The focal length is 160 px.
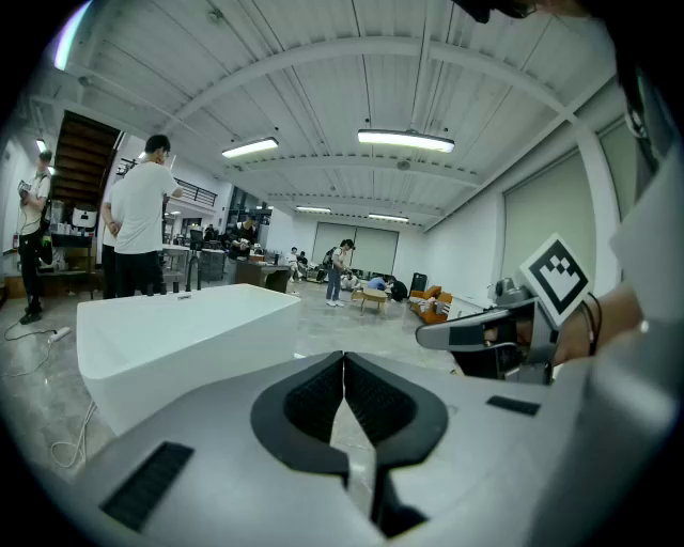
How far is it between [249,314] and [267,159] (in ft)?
11.586

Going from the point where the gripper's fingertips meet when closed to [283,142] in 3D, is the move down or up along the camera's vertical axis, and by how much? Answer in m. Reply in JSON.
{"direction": "up", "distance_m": 2.394}

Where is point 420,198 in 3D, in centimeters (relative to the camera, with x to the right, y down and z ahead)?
(201.6, -195.1, 371.1)

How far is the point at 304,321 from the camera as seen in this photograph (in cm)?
238.4

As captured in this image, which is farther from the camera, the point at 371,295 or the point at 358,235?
the point at 358,235

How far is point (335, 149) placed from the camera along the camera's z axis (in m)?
2.425

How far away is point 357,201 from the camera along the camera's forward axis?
4.487 m

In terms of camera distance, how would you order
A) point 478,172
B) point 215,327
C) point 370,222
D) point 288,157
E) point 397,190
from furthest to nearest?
point 370,222 → point 397,190 → point 288,157 → point 478,172 → point 215,327

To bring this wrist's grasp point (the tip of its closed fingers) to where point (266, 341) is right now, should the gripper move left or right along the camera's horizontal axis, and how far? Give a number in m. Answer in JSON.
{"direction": "left", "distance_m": 0.516}

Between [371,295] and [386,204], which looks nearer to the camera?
[371,295]

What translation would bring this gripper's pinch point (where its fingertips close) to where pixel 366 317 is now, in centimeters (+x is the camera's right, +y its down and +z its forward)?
(45.8, 81.2, 297.3)

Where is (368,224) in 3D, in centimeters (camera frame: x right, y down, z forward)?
(85.7, -161.5, 517.1)

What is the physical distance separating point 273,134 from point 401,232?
444.3 centimetres

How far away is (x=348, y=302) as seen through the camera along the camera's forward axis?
4.037 meters

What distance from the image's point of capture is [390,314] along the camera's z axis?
357.8 centimetres

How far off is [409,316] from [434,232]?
306.0cm

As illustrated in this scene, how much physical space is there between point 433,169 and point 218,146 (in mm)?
4142

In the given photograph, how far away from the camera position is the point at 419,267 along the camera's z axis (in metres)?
5.061

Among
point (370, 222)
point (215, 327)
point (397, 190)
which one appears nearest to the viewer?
point (215, 327)

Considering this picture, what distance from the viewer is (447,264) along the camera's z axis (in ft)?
12.301

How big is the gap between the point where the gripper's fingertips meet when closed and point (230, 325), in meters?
0.856

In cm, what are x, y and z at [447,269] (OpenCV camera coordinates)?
(267.8, -10.2, 370.8)

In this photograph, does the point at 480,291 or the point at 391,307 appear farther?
the point at 391,307

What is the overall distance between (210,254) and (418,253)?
595.1 centimetres

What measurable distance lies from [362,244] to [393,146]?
3271mm

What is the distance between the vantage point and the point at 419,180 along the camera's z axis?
115.44 inches

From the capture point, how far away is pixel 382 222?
509.7 centimetres
